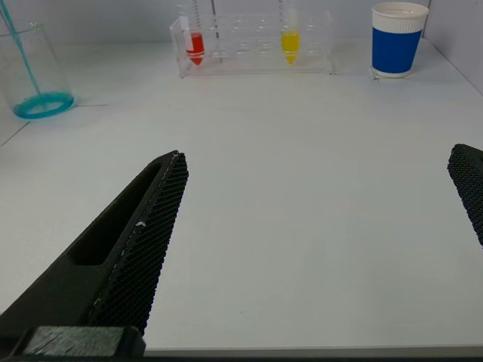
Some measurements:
> If x runs from the photo's left edge rightward, is the cup's x minus the test tube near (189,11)'s x negative?
no
> To move the test tube onto the spot of the cup by the shortest path, which way does it go in the image, left or right?
right
